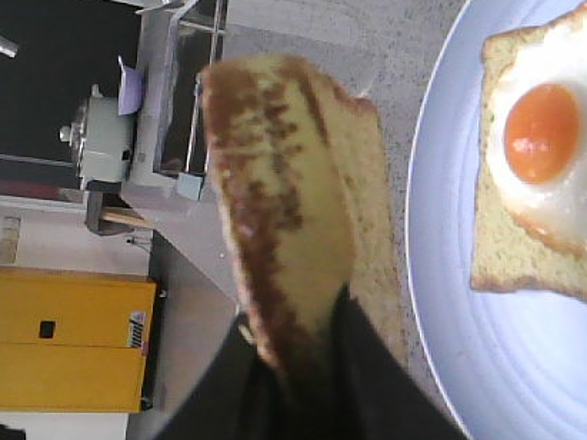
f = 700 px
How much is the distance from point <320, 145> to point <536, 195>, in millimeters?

The direct distance between point <320, 145> and point <536, 195> works out to 180 mm.

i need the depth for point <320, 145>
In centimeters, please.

From the viewpoint of this photo, point <320, 145> is 10 cm away.

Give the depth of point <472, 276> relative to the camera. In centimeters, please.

Seen from the camera, point <472, 276> lies at a depth of 31 cm.

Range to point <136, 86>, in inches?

The distance between the lens and point <136, 86> is 70 in.

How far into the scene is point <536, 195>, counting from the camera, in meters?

Point <536, 195> sits 0.26 m from the camera.

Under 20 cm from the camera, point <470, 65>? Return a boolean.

False

